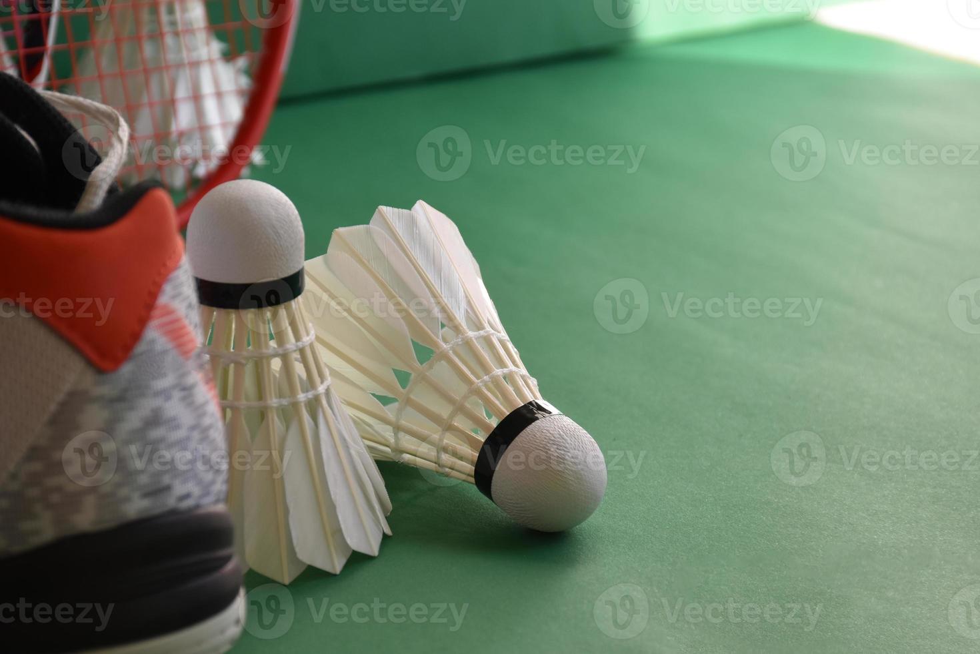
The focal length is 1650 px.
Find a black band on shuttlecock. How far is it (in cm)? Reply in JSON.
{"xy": [251, 292], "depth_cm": 34.9}
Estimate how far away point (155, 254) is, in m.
0.296
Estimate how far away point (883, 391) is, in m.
0.459
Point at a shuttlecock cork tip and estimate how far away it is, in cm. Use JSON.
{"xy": [542, 469], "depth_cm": 36.6}
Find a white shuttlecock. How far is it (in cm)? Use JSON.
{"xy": [279, 391], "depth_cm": 36.3}
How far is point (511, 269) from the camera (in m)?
0.540
